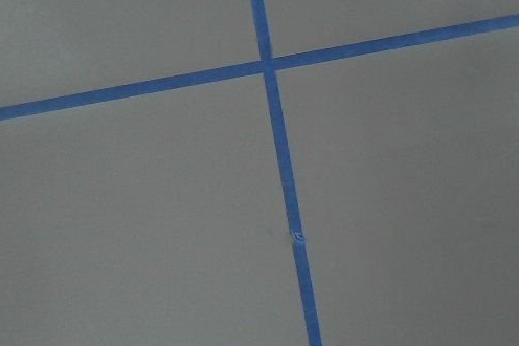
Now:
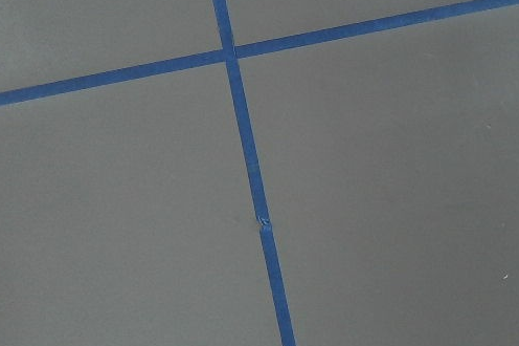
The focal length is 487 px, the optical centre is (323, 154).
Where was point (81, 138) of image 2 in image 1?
[118, 147]
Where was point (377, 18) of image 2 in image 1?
[418, 31]
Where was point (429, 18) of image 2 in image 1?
[472, 32]
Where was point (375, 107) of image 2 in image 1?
[413, 122]
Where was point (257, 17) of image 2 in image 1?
[296, 28]
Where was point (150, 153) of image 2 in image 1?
[186, 163]
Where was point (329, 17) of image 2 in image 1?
[368, 29]
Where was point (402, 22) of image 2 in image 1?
[444, 35]
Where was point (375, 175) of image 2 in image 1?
[411, 192]
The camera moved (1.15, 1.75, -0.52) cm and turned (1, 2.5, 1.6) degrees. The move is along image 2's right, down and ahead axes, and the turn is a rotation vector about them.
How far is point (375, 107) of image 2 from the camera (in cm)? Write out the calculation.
Same point in image 1: (413, 122)
Lens distortion: small
Corrected for the turn = (413, 122) rotated by (-1, -2.5, -1.6) degrees = (390, 129)
Disparity in y = 129 − 107 = 22 px
Pixels from centre = 129 − 154 = -25 px
Depth = (focal length × move down − pixels from centre × move ahead) / disparity = (487 × 1.75 − (-25) × (-0.52)) / 22 = (852.25 − 13) / 22 = 839.25 / 22 = 38.1 cm
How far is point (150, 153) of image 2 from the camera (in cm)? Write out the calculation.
Same point in image 1: (186, 163)
Lens distortion: small
Corrected for the turn = (186, 163) rotated by (-1, -2.5, -1.6) degrees = (163, 176)
Disparity in y = 176 − 153 = 23 px
Pixels from centre = 176 − 154 = 22 px
Depth = (focal length × move down − pixels from centre × move ahead) / disparity = (487 × 1.75 − 22 × (-0.52)) / 23 = (852.25 − (-11.44)) / 23 = 863.69 / 23 = 37.6 cm
